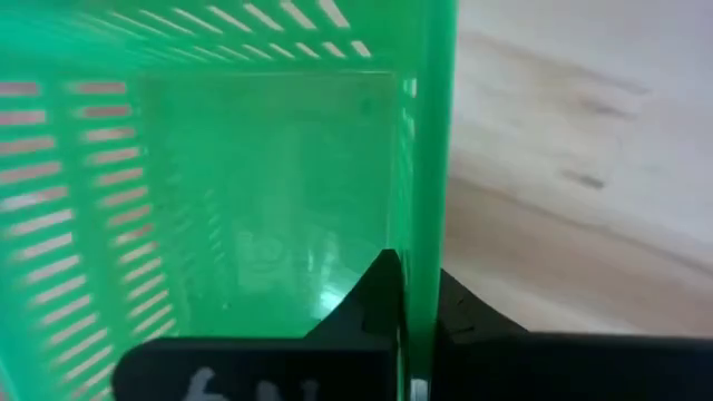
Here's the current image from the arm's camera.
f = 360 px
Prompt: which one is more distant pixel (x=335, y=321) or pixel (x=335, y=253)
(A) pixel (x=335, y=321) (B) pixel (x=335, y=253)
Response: B

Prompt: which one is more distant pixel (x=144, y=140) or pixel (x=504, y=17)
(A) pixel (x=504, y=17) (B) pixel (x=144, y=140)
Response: B

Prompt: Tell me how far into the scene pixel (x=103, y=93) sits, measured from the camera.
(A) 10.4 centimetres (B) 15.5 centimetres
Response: B

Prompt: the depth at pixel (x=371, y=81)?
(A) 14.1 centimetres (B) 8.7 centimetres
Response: A

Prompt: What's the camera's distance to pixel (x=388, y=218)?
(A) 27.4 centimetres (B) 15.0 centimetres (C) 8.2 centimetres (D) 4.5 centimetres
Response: B

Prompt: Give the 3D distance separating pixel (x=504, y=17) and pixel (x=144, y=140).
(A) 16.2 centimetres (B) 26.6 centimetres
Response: A

